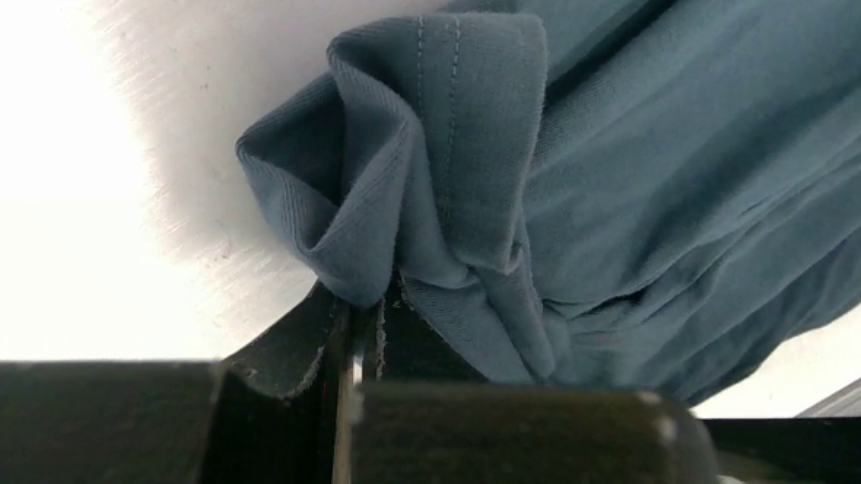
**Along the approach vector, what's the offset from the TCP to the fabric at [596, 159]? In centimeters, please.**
2.2 centimeters

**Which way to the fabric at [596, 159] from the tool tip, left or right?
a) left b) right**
b

